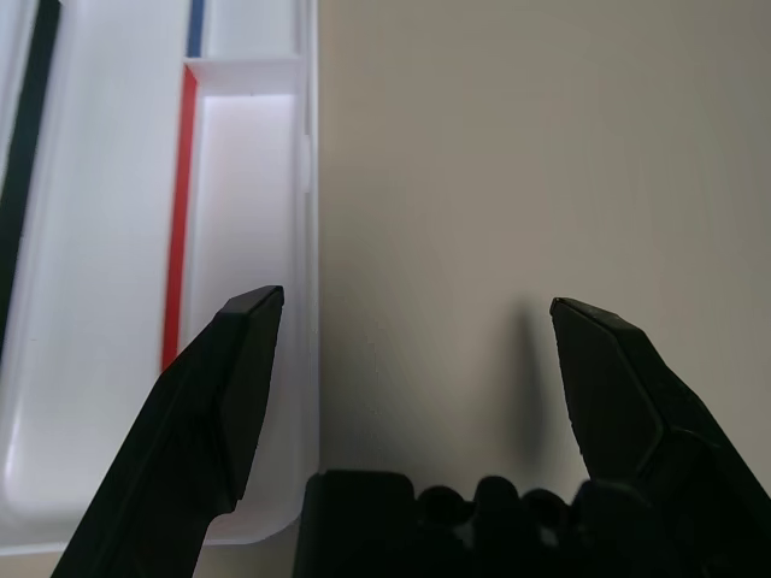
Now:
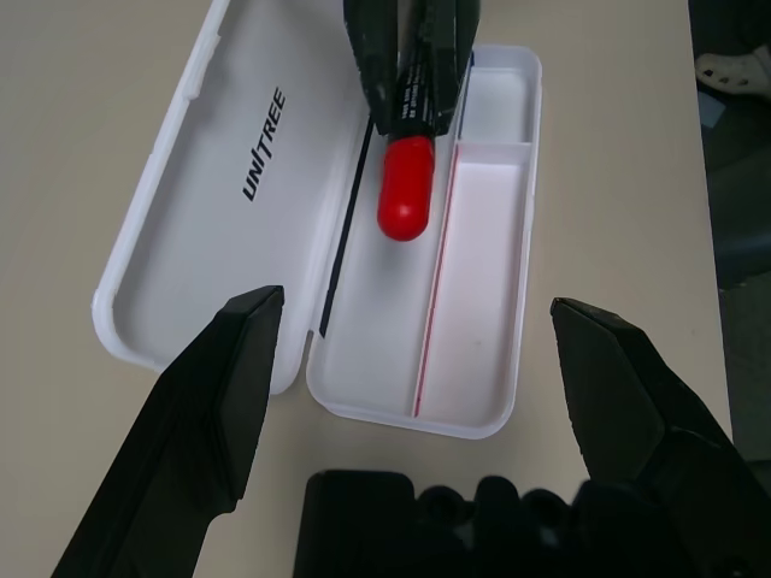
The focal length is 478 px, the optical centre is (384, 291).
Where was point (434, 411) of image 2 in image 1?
hidden
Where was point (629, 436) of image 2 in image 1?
on the gripper
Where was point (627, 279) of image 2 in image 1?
[691, 359]
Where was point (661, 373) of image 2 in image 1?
on the gripper
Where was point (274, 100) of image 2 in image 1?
out of view
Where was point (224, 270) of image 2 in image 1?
out of view
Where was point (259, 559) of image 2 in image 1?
out of view
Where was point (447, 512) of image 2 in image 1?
on the gripper
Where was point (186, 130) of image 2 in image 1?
out of view
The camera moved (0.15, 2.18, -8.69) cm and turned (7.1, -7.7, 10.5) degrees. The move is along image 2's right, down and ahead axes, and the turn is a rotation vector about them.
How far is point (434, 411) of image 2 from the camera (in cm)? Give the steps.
In image 1: hidden, so can't triangulate
Depth ≈ 19.7 cm
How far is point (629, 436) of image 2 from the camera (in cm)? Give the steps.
In image 1: it moves with the camera, so can't triangulate
Depth ≈ 8.5 cm
